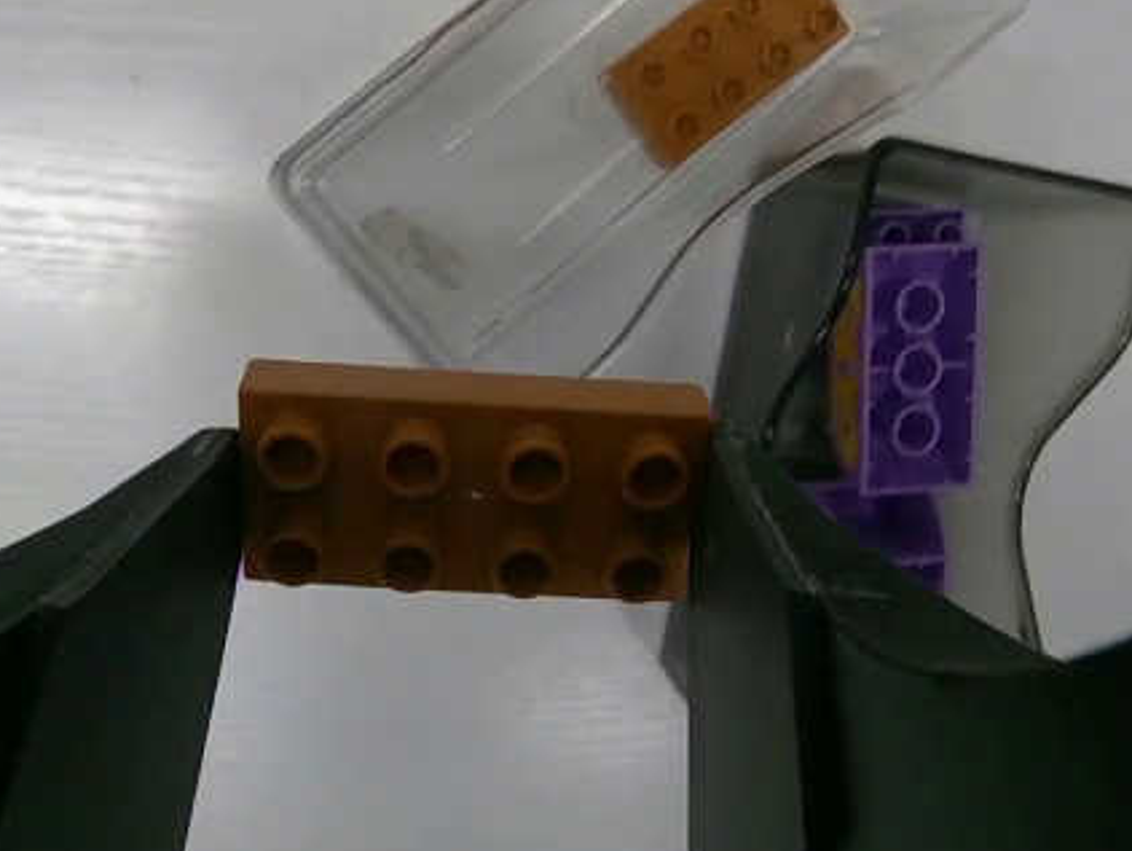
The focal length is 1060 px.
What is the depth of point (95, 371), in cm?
27.2
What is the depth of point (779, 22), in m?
0.281
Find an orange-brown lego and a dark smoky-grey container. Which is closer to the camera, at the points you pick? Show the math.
Orange-brown lego: pixel (478, 484), depth ≈ 13.9 cm
Dark smoky-grey container: pixel (1036, 267), depth ≈ 26.2 cm
Depths: 13.9 < 26.2
Answer: orange-brown lego
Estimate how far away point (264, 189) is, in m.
0.273
